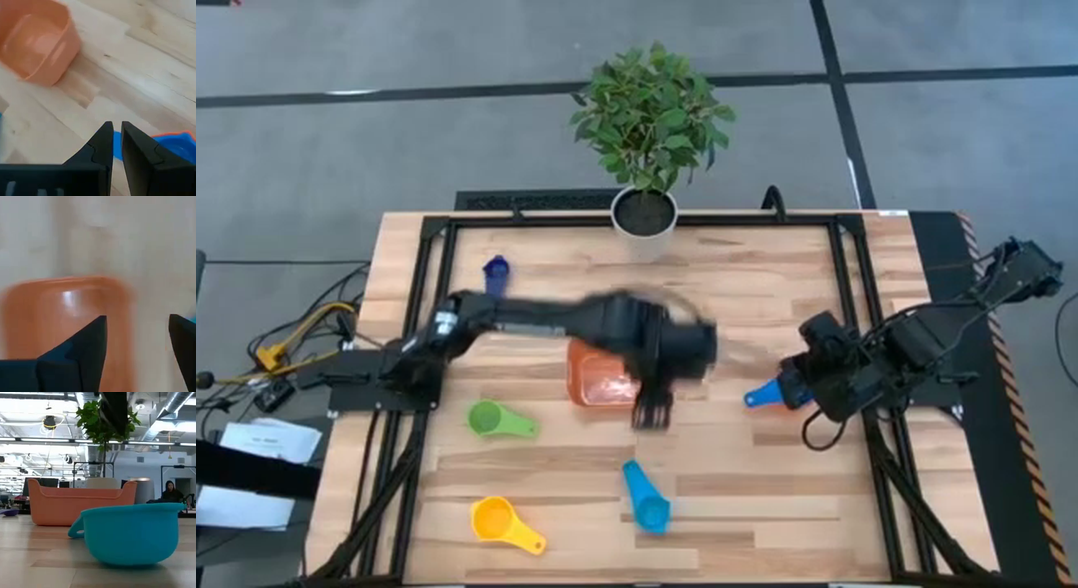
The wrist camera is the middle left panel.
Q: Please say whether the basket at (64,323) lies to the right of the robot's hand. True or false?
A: false
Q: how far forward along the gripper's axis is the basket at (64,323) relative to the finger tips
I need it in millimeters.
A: 136
